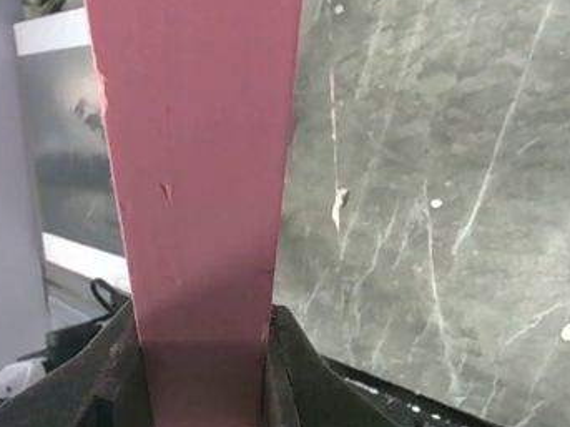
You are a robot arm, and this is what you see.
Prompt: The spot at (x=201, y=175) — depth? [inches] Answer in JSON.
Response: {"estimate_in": 3.8}

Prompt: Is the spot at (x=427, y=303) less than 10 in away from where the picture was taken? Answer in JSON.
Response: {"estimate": false}

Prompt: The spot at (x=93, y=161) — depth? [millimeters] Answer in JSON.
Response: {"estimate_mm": 770}

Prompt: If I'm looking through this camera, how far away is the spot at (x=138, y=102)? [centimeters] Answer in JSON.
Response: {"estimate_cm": 8.7}

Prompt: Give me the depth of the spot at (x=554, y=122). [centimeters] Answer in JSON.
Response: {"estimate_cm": 38.5}

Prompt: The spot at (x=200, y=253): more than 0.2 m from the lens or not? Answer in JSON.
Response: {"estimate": false}

